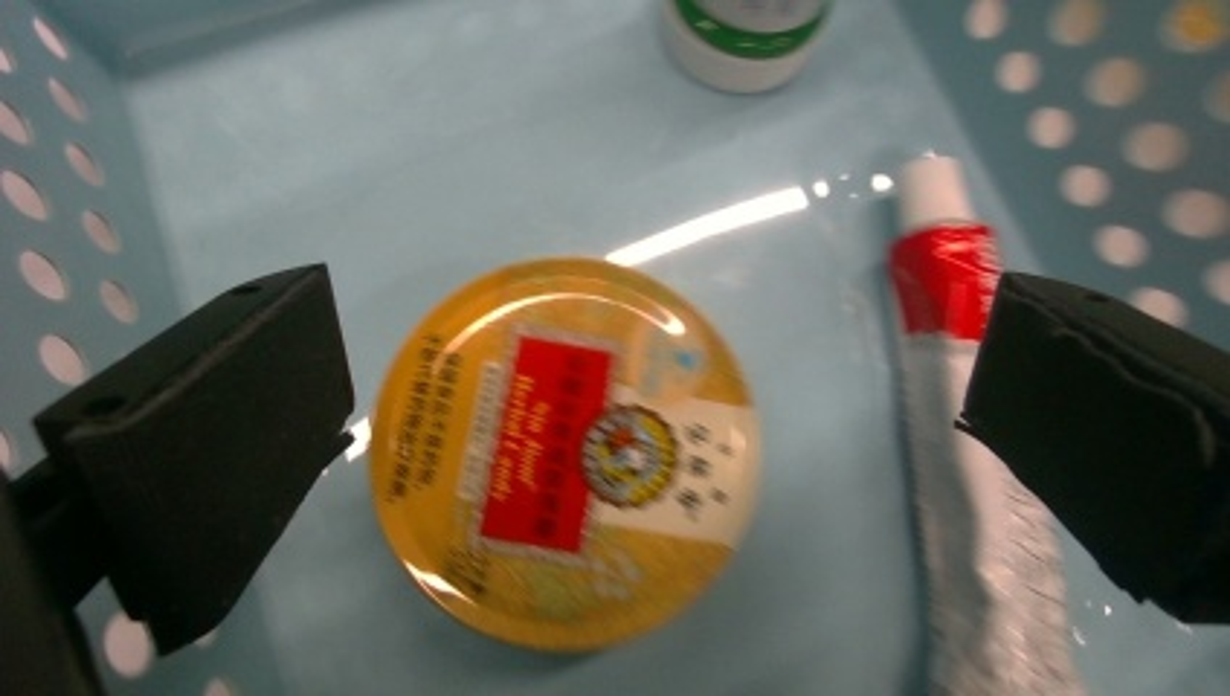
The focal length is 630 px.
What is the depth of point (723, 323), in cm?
14.2
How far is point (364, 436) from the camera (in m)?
0.129
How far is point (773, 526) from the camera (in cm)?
13.3
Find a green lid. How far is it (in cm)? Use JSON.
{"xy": [746, 33], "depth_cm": 13.9}
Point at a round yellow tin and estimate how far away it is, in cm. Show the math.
Position in the image: (564, 450)
Edges: (564, 259), (564, 648)
Size in pixels = 648 − 259 = 389 px
Actual size ≈ 6.6 cm
Distance from the camera = focal length × actual size ÷ size in pixels = 630 × 6.6 ÷ 389 = 10.7 cm
